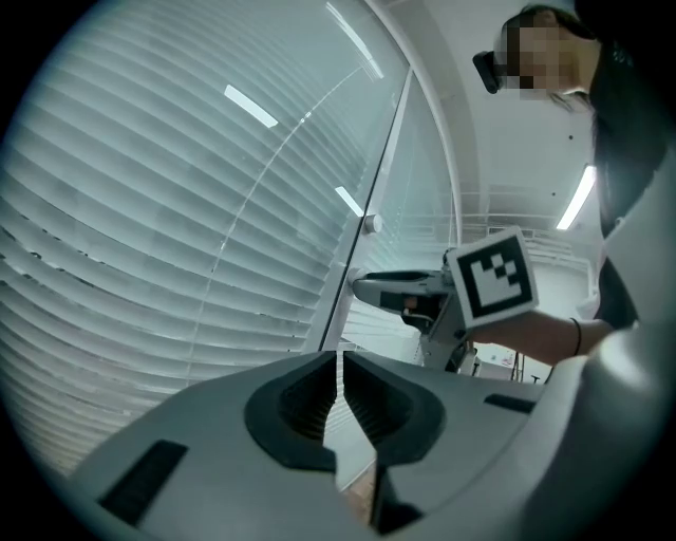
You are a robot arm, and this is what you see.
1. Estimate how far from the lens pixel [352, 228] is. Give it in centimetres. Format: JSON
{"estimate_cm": 29.2}
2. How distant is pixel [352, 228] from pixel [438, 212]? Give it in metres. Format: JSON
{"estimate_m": 1.007}
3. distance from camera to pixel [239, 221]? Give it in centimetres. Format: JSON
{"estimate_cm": 15.6}
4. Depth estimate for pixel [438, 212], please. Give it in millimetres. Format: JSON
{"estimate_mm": 970}
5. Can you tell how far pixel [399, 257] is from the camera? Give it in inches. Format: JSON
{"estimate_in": 19.7}
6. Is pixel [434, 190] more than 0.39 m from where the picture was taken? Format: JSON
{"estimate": true}
